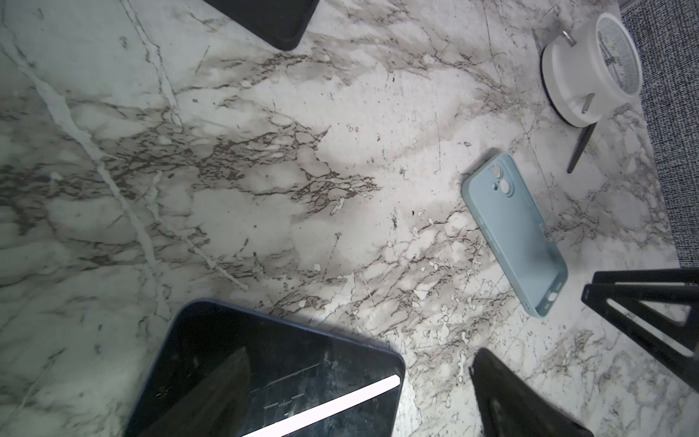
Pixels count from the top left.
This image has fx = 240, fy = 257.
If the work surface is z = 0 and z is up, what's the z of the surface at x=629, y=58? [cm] 4.9
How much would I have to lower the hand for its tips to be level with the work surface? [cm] 7.3
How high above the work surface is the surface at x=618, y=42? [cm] 4.7
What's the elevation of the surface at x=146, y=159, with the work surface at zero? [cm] 0.0
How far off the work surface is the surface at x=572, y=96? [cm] 2.0
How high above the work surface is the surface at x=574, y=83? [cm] 2.7
